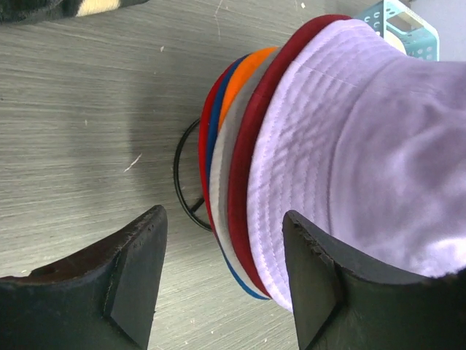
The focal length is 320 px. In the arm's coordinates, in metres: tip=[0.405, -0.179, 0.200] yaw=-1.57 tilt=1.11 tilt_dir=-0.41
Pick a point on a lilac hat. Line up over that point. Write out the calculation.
Lilac hat: at (397, 149)
Where the gripper would land: (104, 211)
Offset right in the image ~ 0.069 m
Offset up in the image ~ 0.032 m
Image right, in the arm's axes = (cos(yaw), sin(yaw)) = (cos(-1.57), sin(-1.57)) = (0.001, -1.000)
Image up, in the arm's axes = (-sin(yaw), cos(yaw)) = (1.000, 0.001)
Move = offset right * image right + offset up * image up = 0.069 * (0.001, -1.000) + 0.032 * (1.000, 0.001) = (0.032, -0.069) m
New position = tip + move = (0.405, -0.179) + (0.032, -0.069) = (0.437, -0.248) m
Length of the move = sqrt(0.032**2 + (-0.069)**2) = 0.076 m
Lined up before the move (within 0.02 m)? 0.076 >= 0.02, so no
